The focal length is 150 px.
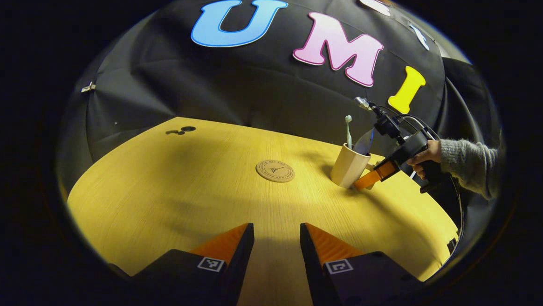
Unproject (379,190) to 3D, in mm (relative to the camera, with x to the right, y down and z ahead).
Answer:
(308, 120, 332)

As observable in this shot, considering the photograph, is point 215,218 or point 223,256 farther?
point 215,218

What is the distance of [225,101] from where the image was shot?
50.9 cm

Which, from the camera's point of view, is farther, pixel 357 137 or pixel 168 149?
pixel 357 137

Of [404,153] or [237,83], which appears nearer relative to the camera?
[404,153]

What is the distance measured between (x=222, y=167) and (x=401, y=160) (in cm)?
36.8

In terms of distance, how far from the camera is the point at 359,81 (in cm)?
43.5

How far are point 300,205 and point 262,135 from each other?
347mm

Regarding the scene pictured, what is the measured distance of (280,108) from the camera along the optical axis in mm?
527

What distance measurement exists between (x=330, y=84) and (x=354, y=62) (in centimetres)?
15.5

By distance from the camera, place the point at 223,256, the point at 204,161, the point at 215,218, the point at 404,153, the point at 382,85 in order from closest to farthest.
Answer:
1. the point at 223,256
2. the point at 215,218
3. the point at 404,153
4. the point at 204,161
5. the point at 382,85

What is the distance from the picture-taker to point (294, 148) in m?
0.48

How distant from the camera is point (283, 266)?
126 mm

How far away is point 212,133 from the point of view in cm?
45.2

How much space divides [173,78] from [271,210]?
0.60 meters

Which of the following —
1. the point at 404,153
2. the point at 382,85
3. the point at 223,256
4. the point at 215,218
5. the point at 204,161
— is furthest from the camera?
the point at 382,85

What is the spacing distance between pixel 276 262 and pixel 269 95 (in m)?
0.52

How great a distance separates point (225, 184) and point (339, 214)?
0.707 feet

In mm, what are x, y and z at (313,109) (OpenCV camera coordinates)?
(157, -185, 521)

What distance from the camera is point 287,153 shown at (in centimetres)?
42.9

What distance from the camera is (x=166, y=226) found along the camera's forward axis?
0.14m

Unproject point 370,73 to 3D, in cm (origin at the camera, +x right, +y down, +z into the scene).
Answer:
(38.6, -36.6, 41.4)

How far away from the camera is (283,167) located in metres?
0.35
